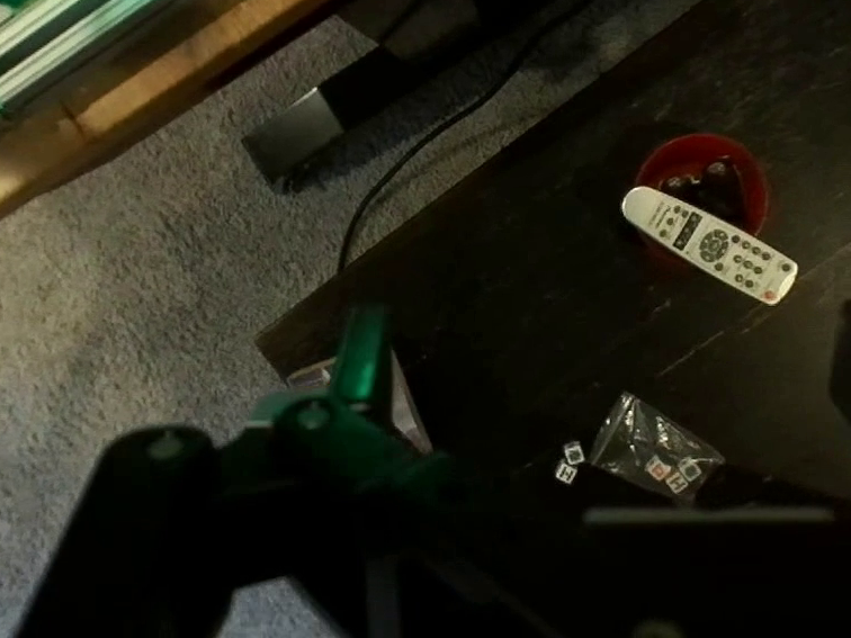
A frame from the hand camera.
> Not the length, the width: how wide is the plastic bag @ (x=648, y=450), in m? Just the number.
0.073
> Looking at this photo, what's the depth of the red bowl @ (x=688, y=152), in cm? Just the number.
72.9
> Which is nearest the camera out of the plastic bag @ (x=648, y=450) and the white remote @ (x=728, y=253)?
white remote
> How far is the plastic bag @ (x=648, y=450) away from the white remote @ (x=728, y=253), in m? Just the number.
0.230
